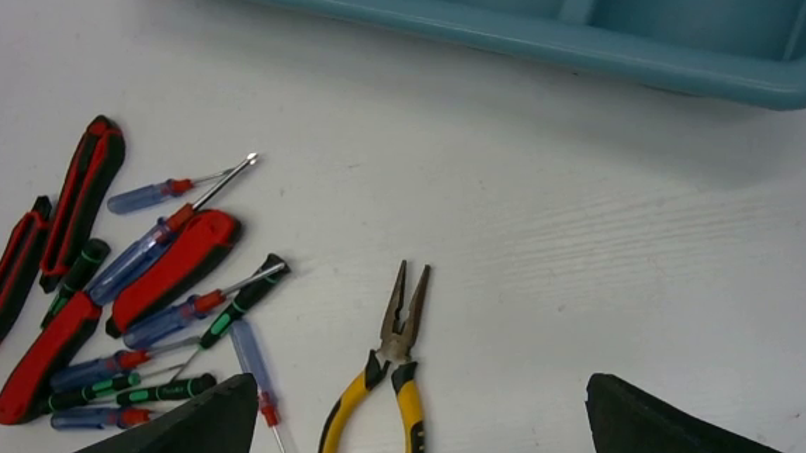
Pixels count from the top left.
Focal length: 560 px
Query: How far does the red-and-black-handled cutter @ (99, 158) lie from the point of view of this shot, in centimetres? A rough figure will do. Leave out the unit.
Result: 46
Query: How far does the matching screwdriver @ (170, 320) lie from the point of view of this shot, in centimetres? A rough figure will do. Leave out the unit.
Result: 43
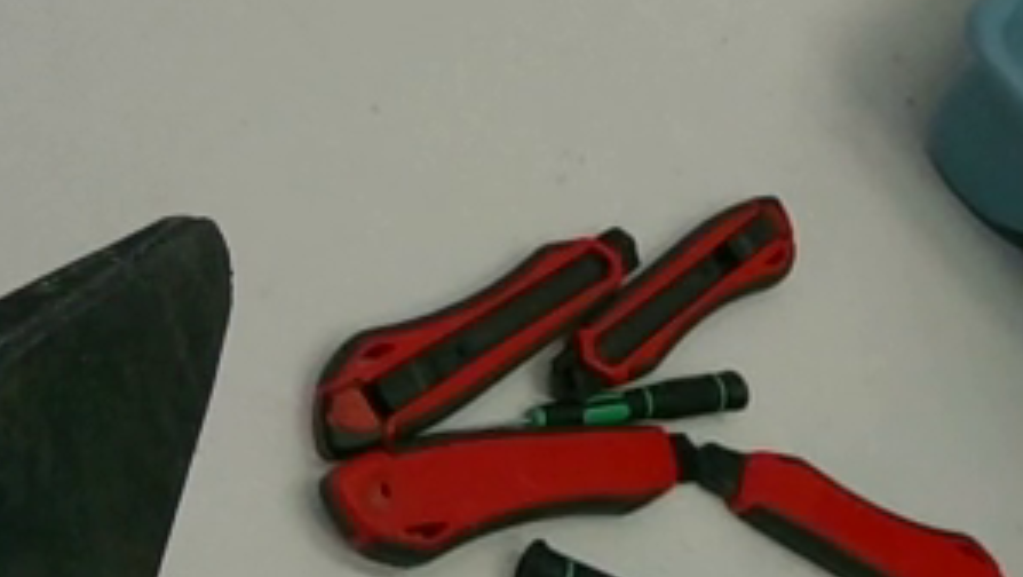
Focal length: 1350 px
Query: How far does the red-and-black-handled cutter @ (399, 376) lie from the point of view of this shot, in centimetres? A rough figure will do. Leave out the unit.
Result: 46
